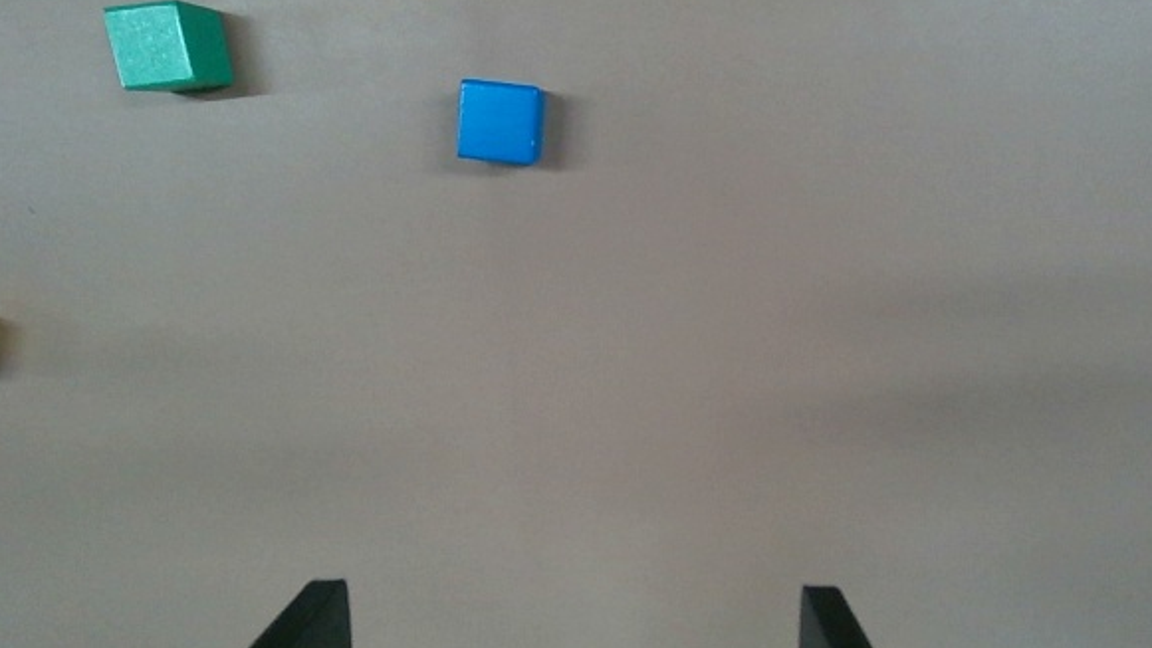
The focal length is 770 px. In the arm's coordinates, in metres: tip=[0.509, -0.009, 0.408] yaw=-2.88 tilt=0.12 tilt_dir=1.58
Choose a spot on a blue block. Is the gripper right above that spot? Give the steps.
Blue block: pixel (502, 113)
Where the gripper would land: (629, 280)
Offset right in the picture ≈ -0.080 m
Offset up in the picture ≈ 0.117 m
Picture right, in the arm's axes = (cos(yaw), sin(yaw)) = (cos(-2.88), sin(-2.88)) = (-0.966, -0.259)
Picture up, in the arm's axes = (-sin(yaw), cos(yaw)) = (0.259, -0.966)
Move = offset right * picture right + offset up * picture up = -0.080 * (-0.966, -0.259) + 0.117 * (0.259, -0.966) = (0.108, -0.092) m
Target = tip + move = (0.509, -0.009) + (0.108, -0.092) = (0.617, -0.101) m
Distance to move = sqrt(0.108^2 + (-0.092)^2) = 0.142 m
Lined up (within 0.02 m)? 0.142 >= 0.02, so no
